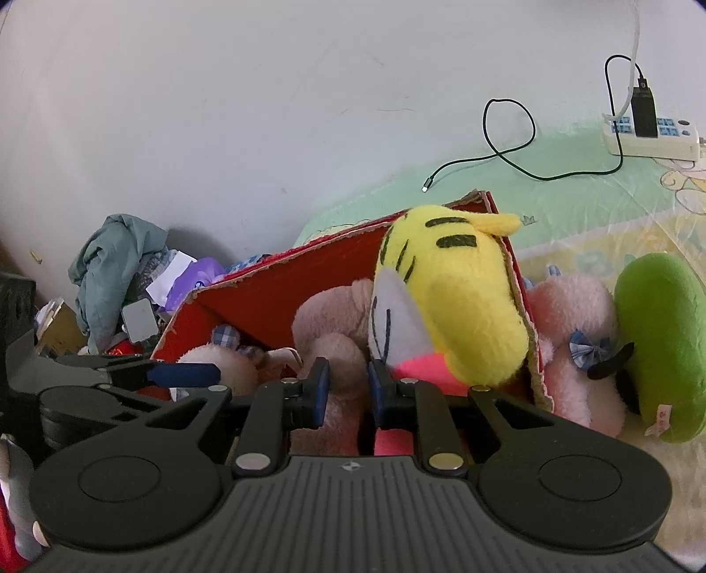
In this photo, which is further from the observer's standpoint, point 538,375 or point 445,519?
point 538,375

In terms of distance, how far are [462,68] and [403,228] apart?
46.6 cm

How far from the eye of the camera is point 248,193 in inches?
27.20

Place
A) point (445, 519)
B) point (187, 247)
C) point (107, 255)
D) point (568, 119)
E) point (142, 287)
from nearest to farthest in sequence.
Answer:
point (445, 519) → point (568, 119) → point (107, 255) → point (142, 287) → point (187, 247)

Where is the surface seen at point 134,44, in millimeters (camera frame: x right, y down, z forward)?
(-476, -526, 444)

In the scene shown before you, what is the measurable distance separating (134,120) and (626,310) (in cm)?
91.7

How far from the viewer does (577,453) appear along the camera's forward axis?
0.161ft

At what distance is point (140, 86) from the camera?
0.519 m

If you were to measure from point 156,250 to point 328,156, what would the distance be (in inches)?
17.98

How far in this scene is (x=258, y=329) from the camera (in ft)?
1.098

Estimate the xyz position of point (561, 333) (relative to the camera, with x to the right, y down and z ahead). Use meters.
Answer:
(0.128, 0.029, 0.172)

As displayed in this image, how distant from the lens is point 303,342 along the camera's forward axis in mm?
216

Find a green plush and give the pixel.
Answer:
(657, 339)

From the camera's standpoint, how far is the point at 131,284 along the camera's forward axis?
1.969ft

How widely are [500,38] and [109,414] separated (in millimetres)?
635

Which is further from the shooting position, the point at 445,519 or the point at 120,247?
the point at 120,247

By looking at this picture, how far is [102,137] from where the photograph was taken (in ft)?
2.034

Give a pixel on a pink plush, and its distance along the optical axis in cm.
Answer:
[573, 334], 16.9 cm

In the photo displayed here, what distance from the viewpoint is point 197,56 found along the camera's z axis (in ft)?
1.556
